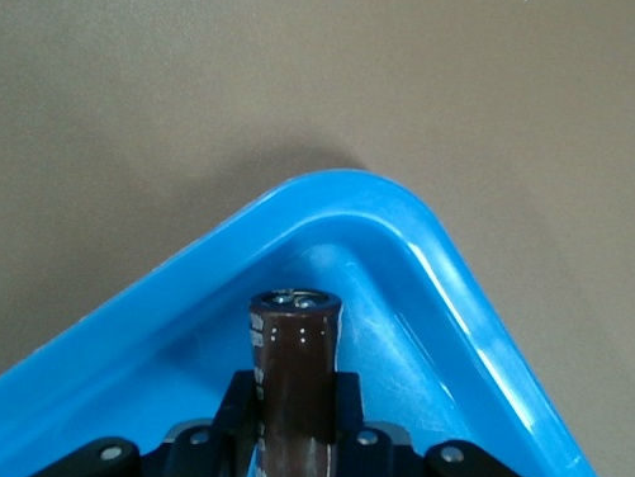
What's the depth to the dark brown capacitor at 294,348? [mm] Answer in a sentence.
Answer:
The estimated depth of the dark brown capacitor at 294,348 from the camera is 137 mm.
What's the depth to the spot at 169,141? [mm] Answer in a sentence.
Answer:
The estimated depth of the spot at 169,141 from the camera is 160 mm.
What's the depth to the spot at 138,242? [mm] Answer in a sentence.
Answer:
The estimated depth of the spot at 138,242 from the camera is 162 mm.
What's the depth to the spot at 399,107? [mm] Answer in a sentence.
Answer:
The estimated depth of the spot at 399,107 from the camera is 168 mm.
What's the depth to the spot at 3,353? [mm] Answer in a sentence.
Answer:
The estimated depth of the spot at 3,353 from the camera is 161 mm.
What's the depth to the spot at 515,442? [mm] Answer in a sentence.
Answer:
The estimated depth of the spot at 515,442 from the camera is 165 mm.
